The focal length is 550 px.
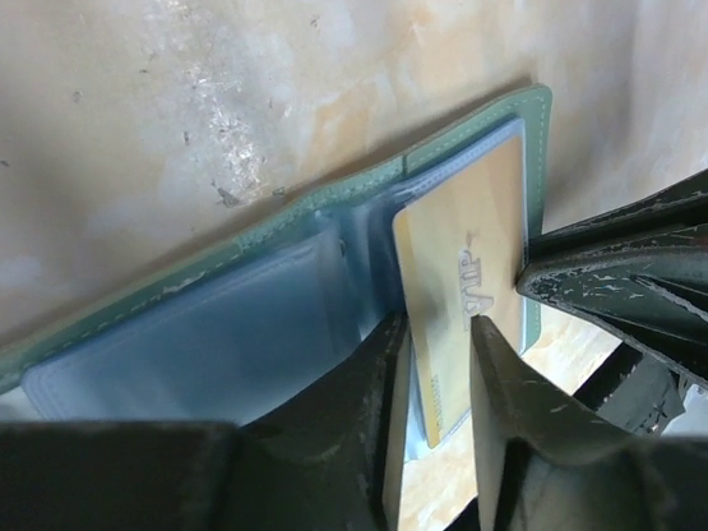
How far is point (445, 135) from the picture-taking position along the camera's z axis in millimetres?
141

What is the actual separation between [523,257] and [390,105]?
0.248 ft

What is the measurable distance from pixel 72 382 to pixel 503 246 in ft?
0.382

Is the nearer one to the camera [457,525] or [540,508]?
[540,508]

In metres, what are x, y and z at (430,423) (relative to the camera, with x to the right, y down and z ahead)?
(0.025, 0.050, 0.174)

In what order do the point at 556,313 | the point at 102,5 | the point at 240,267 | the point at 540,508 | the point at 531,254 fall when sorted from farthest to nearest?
the point at 556,313
the point at 531,254
the point at 240,267
the point at 102,5
the point at 540,508

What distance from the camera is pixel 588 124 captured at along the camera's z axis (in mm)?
184

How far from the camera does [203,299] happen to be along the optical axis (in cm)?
11.6

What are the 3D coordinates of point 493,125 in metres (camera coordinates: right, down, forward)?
(0.039, -0.039, 0.150)

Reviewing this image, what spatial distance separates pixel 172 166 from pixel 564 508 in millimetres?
87

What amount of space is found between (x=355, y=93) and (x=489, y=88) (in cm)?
4.6

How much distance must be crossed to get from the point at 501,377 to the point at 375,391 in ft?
0.074

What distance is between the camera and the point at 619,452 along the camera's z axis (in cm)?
3.7

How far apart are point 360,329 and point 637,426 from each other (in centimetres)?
28.4

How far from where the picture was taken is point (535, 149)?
165 millimetres

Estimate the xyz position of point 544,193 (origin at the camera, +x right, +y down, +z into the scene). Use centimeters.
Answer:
(6.5, -2.5, 18.0)

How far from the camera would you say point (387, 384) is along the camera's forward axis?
0.116 metres

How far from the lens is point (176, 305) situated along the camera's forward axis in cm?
11.3

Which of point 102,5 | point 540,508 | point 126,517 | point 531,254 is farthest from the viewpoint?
point 531,254

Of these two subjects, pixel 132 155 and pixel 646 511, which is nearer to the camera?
pixel 646 511

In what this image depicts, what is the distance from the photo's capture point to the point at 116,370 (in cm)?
11.0

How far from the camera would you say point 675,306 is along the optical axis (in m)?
0.158

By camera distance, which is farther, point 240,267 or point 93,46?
point 240,267
